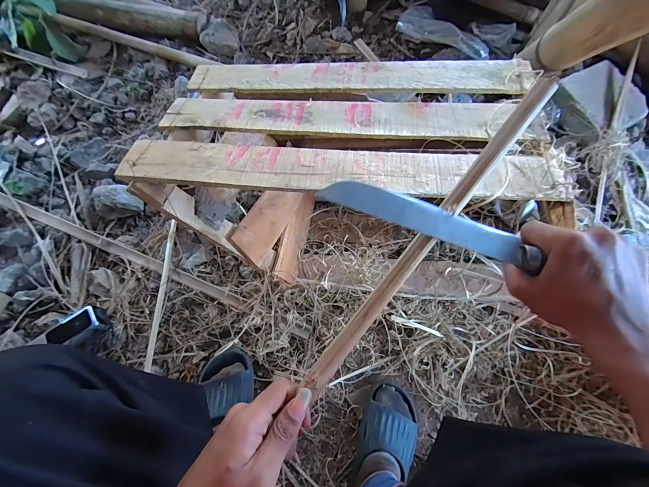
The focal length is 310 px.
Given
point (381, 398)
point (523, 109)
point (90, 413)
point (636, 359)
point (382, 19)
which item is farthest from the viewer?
point (382, 19)

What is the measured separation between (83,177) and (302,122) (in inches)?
26.00

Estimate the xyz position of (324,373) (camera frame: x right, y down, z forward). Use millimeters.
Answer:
(0, 108, 256)

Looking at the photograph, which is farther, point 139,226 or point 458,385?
point 139,226

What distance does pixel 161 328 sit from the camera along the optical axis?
0.658 meters

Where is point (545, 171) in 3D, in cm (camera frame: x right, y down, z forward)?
(28.9, -9.4, 40.1)

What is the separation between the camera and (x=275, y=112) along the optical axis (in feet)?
1.659

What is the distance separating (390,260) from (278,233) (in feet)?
0.836

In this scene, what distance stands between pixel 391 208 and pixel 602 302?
17.9 cm

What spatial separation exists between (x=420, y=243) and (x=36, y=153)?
1.068 metres

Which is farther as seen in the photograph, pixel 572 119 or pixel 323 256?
pixel 572 119

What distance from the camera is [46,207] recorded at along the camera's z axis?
767 millimetres

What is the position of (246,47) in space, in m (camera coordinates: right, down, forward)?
(-0.259, -0.647, 1.012)

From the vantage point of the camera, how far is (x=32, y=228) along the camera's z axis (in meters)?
0.735

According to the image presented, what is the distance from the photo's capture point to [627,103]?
0.844 meters

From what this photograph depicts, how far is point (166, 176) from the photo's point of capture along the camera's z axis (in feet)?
1.388

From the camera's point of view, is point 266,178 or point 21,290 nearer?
point 266,178

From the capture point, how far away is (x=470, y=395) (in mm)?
639

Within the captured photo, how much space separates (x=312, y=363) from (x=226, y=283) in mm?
266

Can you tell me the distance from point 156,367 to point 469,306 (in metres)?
0.669

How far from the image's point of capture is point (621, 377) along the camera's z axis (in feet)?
0.745

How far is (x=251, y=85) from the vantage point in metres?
0.555

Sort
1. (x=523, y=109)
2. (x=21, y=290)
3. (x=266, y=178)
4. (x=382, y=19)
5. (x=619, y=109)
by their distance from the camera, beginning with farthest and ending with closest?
(x=382, y=19)
(x=619, y=109)
(x=21, y=290)
(x=266, y=178)
(x=523, y=109)
